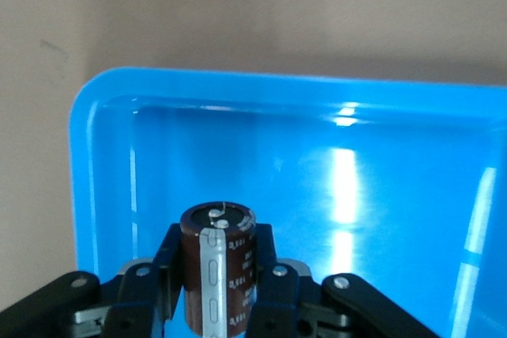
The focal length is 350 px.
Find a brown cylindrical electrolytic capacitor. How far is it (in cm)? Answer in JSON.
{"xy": [217, 242], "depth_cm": 12.1}
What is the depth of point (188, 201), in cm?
22.3
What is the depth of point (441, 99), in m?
0.162
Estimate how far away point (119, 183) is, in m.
0.215
